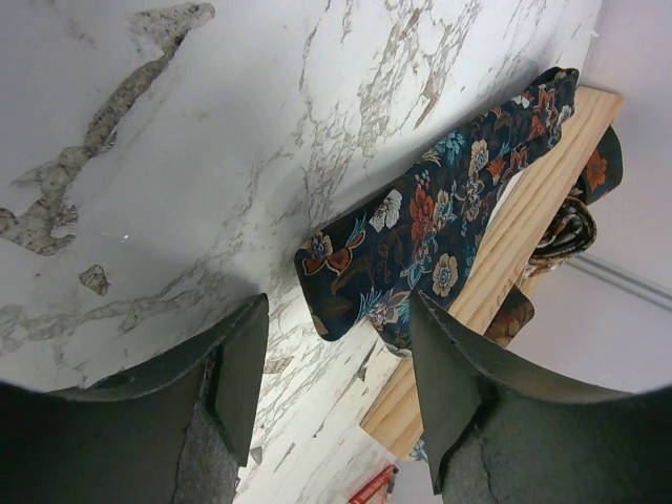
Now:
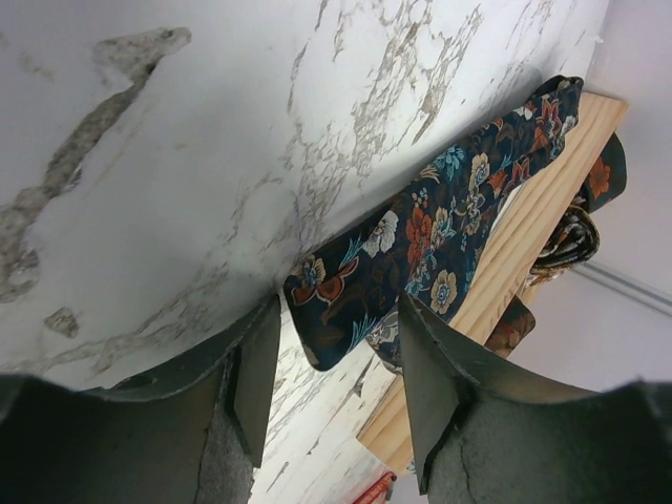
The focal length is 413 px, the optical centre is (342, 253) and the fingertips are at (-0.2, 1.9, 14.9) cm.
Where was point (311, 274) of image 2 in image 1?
[319, 249]
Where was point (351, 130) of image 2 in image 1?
[357, 111]
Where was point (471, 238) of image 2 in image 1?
[471, 224]
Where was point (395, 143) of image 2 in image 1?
[398, 126]
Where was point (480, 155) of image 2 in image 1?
[479, 142]
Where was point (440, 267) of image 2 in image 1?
[441, 250]
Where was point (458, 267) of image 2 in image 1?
[458, 251]
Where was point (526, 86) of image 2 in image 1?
[523, 77]
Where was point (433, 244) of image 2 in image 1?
[434, 226]
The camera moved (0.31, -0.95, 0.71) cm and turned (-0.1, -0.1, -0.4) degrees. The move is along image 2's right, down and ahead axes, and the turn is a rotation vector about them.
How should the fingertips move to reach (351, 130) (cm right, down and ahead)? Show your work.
In image 1: (357, 111)
Lens distortion: small
With the camera's turn undone = (357, 111) rotated by (0.1, 0.1, 0.4) degrees = (359, 110)
Shift in y = 110 - 130 = -20 px
Pixels from centre = 110 - 253 = -143 px
Depth = (focal length * move down - pixels from centre * move ahead) / shift = (413 * (-0.95) - (-143) * 0.71) / (-20) = (-392.35 - (-101.53)) / (-20) = -290.82 / (-20) = 14.5 cm
Right of the camera = (x - centre x) * depth / focal length = (351 - 342) * 14.5 / 413 = 0.3 cm
Down from the camera = (y - centre y) * depth / focal length = (130 - 253) * 14.5 / 413 = -4.3 cm
From the fingertips = (right, down, depth) - fingertips = (0.3, -4.3, 14.5) - (-0.2, 1.9, 14.9) = (0.5, -6.2, -0.4) cm
Between the fingers? no
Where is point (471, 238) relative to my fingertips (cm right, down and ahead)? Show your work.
In image 1: (471, 224)
Lens distortion: small
With the camera's turn undone = (471, 224) rotated by (0.1, 0.1, 0.4) degrees = (472, 224)
Shift in y = 224 - 238 = -14 px
Pixels from centre = 224 - 253 = -29 px
Depth = (focal length * move down - pixels from centre * move ahead) / shift = (413 * (-0.95) - (-29) * 0.71) / (-14) = (-392.35 - (-20.59)) / (-14) = -371.76 / (-14) = 26.6 cm
Right of the camera = (x - centre x) * depth / focal length = (471 - 342) * 26.6 / 413 = 8.3 cm
Down from the camera = (y - centre y) * depth / focal length = (238 - 253) * 26.6 / 413 = -1.0 cm
From the fingertips = (right, down, depth) - fingertips = (8.3, -1.0, 26.6) - (-0.2, 1.9, 14.9) = (8.5, -2.9, 11.7) cm
Between the fingers? no
